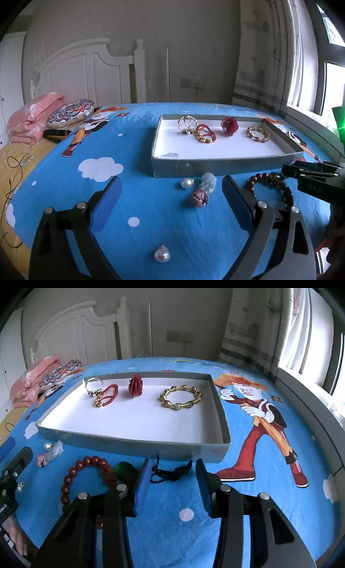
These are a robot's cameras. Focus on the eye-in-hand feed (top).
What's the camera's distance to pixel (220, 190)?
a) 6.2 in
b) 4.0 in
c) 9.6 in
a)
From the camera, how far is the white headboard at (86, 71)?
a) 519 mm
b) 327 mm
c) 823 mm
c)
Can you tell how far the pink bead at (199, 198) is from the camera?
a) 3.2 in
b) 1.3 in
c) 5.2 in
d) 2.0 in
c)
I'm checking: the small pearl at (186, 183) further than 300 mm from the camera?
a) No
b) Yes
a)
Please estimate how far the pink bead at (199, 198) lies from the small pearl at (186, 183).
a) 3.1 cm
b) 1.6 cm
a)
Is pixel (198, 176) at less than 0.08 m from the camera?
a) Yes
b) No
b)
